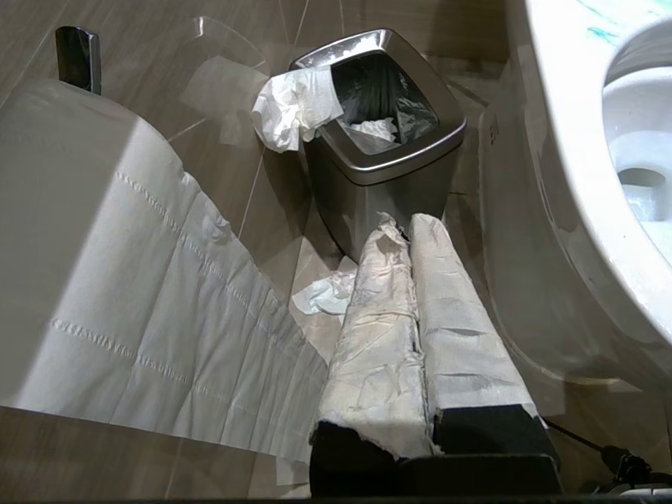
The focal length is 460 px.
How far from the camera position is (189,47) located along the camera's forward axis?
0.38 metres

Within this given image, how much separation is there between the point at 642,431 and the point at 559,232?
45.7 centimetres

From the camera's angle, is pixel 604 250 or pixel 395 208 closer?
pixel 604 250

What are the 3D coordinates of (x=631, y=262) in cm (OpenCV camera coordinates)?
(22.3, 0.8, 32.8)

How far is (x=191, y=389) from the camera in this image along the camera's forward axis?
213 mm

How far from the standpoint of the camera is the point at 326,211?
0.77 metres

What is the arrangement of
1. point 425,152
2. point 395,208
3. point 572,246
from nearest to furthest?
point 572,246
point 425,152
point 395,208

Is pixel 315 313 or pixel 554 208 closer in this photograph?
pixel 554 208

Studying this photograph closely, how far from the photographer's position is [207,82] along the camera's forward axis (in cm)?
41.5

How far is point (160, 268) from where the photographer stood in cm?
17.9

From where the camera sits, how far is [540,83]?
1.337 ft

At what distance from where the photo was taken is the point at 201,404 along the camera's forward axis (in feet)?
0.75

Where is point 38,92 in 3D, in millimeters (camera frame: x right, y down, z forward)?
(-97, -52, 153)

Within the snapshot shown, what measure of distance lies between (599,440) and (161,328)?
2.348ft

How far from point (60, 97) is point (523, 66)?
1.417 ft

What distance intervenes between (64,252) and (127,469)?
28.1 cm

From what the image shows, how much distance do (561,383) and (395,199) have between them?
0.42 meters

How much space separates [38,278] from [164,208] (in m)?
0.05

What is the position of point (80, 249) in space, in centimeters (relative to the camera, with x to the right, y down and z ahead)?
(-7.7, -0.1, 14.2)

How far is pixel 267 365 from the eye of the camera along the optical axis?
31.4 centimetres

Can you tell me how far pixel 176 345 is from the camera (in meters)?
0.20

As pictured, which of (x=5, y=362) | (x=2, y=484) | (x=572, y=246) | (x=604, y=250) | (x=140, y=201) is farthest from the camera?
(x=572, y=246)
